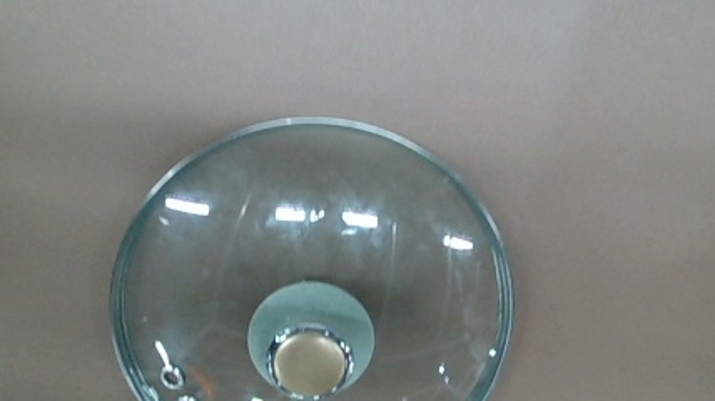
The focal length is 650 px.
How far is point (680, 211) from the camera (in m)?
0.39
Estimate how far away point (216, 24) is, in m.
0.35
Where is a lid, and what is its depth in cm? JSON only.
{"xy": [316, 228], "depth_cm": 37.9}
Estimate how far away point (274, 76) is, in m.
0.36
